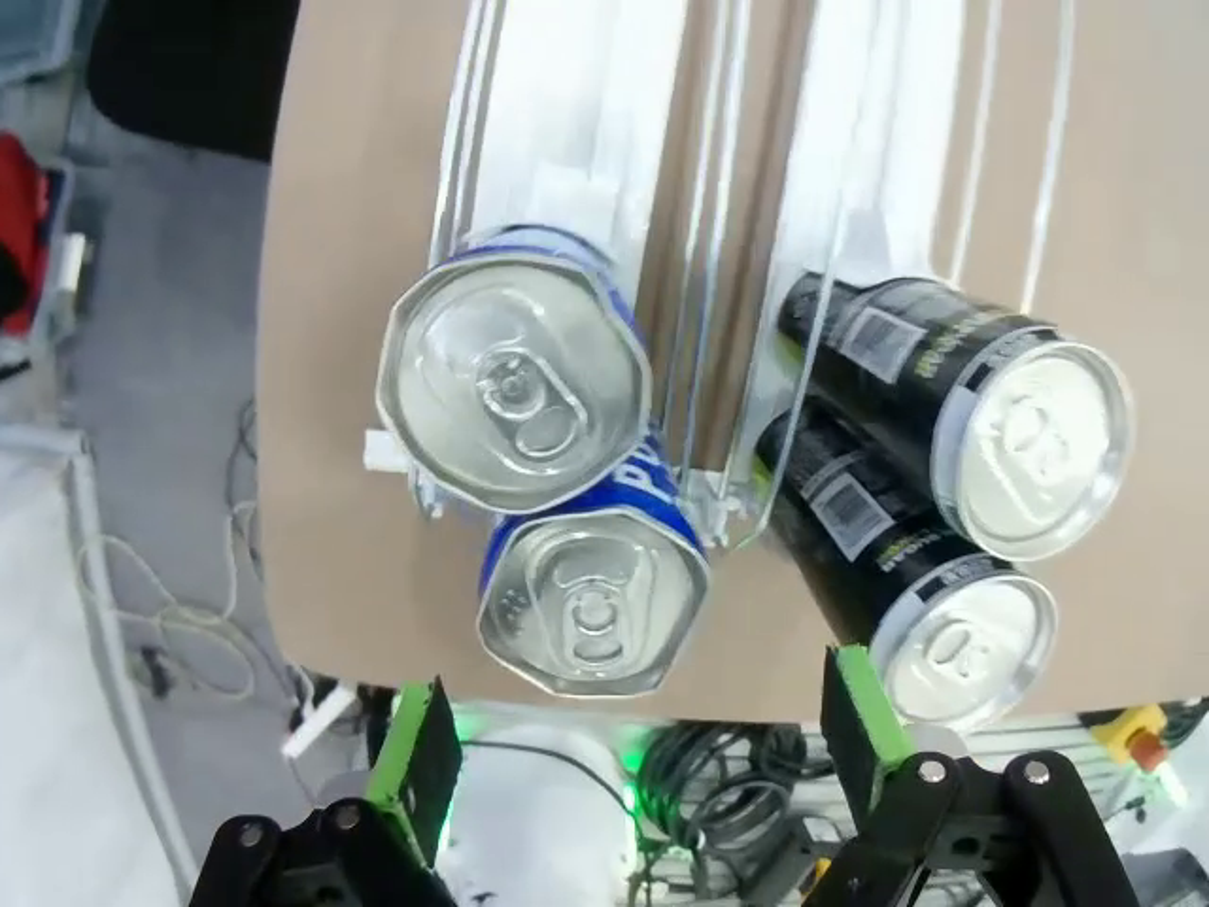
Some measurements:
Tap the straddled can at (954,624) on its right side, camera view. Does the straddled can at (954,624) end up closer or farther, relative to the blue Pocari can at (594,584)? -> closer
To swap the straddled can at (954,624) and the blue Pocari can at (594,584), which way should someone at the camera slide the straddled can at (954,624), left or right? -> left
